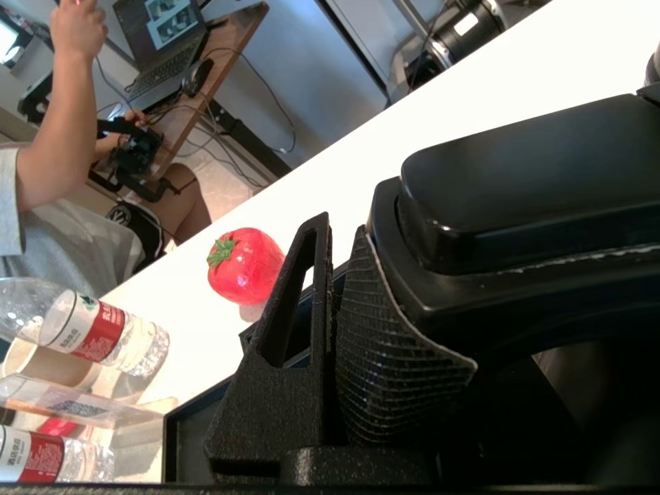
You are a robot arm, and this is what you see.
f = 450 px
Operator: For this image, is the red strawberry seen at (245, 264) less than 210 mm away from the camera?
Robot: No
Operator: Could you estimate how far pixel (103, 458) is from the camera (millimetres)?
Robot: Looks like 477 mm.
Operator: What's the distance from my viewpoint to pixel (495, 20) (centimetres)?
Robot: It's about 104.9 cm away.
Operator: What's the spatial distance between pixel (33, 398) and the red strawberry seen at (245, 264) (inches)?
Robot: Roughly 9.0 in.
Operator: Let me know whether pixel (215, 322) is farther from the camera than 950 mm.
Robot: No
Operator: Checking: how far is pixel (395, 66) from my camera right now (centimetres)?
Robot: Pixel (395, 66) sits about 162.4 cm away.
